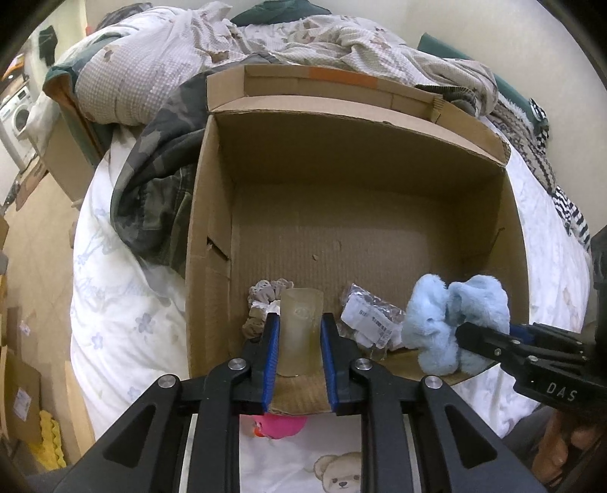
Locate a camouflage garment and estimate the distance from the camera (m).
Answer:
[156, 182], 0.198 m

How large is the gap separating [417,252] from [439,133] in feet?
0.428

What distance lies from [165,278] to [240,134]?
0.155 m

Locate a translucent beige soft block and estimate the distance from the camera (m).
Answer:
(301, 326), 0.114 m

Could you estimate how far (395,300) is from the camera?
22.1 centimetres

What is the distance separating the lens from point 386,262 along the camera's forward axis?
0.756ft

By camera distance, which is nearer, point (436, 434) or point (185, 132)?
point (436, 434)

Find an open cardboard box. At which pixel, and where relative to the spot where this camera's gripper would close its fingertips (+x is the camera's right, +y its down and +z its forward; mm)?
[213,212], offset (-60, -65, 18)

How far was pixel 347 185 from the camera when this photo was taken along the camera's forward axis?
0.780ft

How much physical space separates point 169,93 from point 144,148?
0.162m

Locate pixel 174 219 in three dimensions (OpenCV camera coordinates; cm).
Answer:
(-11.8, -3.6, 19.3)

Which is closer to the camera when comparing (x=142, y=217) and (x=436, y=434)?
(x=436, y=434)

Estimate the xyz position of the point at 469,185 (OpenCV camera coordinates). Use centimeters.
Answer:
(19.2, -8.3, 20.7)

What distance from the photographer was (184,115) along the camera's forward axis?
0.744ft

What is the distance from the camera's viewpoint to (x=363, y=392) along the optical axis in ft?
0.219

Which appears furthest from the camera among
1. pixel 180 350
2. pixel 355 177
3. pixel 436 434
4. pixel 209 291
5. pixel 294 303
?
pixel 355 177

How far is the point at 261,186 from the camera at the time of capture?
0.757 feet

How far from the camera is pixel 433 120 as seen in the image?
0.274 m

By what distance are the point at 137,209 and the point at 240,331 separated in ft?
0.551

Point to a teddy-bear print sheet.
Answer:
[338, 474]

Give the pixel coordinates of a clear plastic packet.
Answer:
[370,319]

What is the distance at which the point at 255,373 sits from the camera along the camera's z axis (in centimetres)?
7.4

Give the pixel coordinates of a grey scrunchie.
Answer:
(262, 303)
